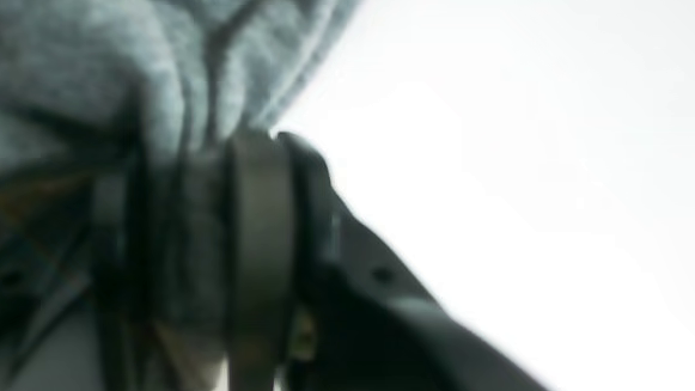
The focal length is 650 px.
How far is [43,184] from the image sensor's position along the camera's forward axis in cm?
10.1

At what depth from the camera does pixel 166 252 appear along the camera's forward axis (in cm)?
9.5

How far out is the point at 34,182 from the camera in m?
0.101

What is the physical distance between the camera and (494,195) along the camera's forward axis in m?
0.133

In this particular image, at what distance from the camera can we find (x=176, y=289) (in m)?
0.095
